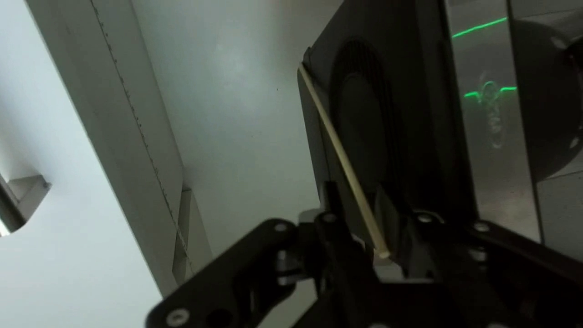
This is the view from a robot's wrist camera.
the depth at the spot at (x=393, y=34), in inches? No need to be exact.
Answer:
6 in.
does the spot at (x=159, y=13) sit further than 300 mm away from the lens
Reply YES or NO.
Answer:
YES
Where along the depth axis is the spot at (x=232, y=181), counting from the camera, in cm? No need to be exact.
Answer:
Maybe 62 cm.
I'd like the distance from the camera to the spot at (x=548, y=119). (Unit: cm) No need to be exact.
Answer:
It's 18 cm away.
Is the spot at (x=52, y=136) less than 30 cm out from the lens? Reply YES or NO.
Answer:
YES
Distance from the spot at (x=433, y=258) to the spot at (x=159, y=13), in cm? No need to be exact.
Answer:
Close to 51 cm.
